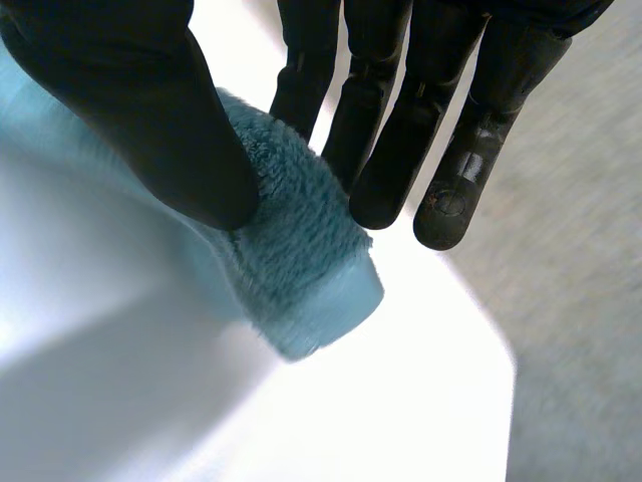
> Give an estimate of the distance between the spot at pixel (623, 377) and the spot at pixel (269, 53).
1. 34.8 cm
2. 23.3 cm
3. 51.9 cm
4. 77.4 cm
4.
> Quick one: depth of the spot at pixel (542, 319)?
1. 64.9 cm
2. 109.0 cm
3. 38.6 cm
1.
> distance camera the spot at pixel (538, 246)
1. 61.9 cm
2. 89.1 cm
1.
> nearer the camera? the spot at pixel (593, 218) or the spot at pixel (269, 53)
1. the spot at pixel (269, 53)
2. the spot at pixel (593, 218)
2.
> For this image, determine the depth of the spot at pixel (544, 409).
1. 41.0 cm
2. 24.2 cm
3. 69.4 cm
3.
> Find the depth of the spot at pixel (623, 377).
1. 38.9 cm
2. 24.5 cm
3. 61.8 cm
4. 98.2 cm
3.
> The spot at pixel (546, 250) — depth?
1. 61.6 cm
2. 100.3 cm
1.
